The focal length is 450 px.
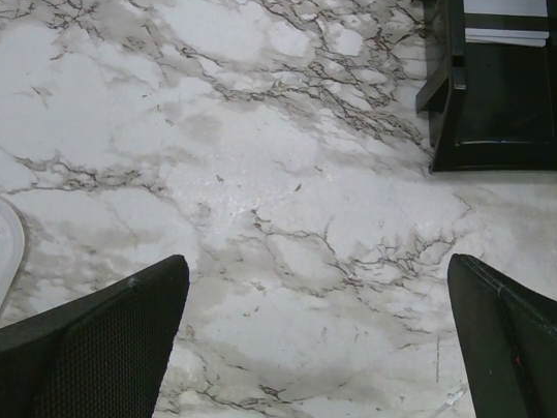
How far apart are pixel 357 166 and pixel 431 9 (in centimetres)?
13.1

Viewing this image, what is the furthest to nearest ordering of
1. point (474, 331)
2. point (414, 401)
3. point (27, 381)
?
point (414, 401) → point (474, 331) → point (27, 381)

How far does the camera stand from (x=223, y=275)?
12.44 inches

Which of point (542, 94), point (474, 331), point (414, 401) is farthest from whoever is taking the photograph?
point (542, 94)

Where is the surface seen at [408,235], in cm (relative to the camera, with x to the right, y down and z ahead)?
(9.4, 1.9, 31.5)

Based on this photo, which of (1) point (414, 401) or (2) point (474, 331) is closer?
(2) point (474, 331)

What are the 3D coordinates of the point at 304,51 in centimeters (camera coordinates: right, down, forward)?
(2.0, -11.8, 33.4)

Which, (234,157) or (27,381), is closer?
(27,381)

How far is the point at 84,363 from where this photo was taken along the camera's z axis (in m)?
0.093

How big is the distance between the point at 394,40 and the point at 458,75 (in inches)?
3.94

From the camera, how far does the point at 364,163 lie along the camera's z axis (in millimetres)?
322

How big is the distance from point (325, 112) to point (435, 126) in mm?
81

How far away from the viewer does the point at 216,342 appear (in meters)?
0.311

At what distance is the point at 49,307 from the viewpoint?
12.49 inches

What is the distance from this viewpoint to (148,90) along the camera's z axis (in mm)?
333

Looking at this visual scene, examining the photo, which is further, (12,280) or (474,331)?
(12,280)

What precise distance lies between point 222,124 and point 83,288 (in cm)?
14.5

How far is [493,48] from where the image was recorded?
0.327 metres

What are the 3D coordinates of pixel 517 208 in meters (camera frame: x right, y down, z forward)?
(0.179, 0.000, 0.315)

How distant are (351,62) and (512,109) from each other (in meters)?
0.128

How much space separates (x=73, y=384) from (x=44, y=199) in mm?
268

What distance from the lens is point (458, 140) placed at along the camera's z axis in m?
0.279

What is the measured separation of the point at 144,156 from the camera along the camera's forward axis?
12.89 inches
